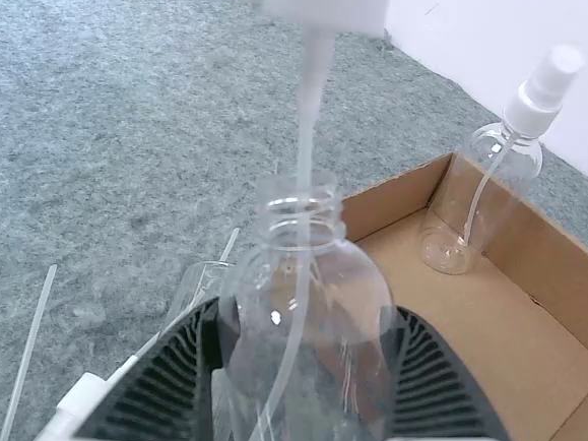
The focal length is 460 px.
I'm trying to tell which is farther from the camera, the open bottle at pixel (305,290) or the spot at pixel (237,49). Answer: Looks like the spot at pixel (237,49).
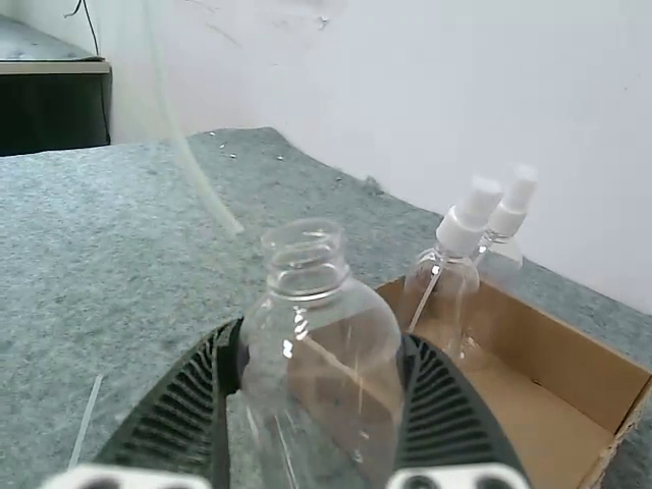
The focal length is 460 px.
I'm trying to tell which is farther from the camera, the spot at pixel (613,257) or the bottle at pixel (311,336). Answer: Looks like the spot at pixel (613,257).
